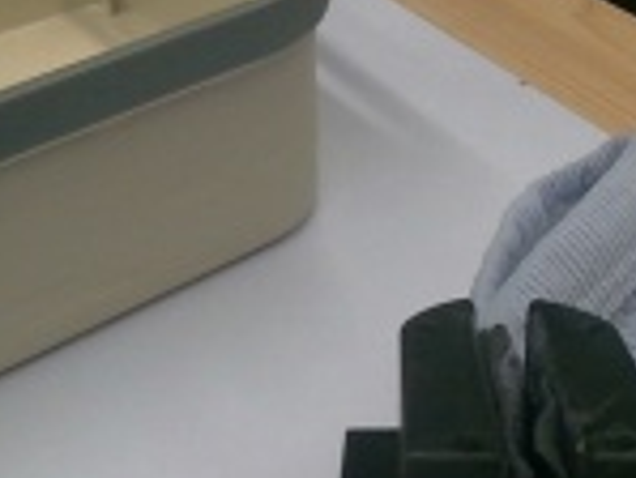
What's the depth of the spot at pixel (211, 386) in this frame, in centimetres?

26.8

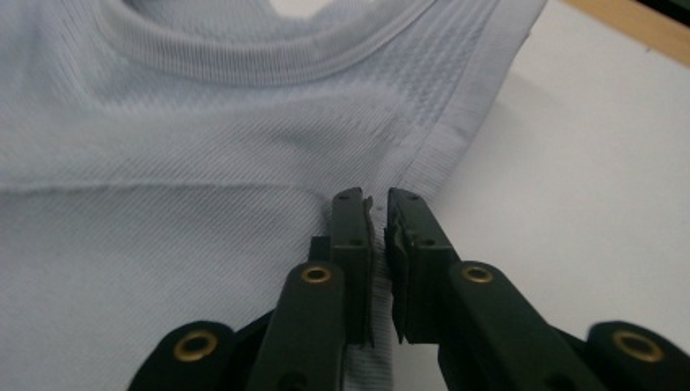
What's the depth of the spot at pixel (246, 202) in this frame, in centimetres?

11.7

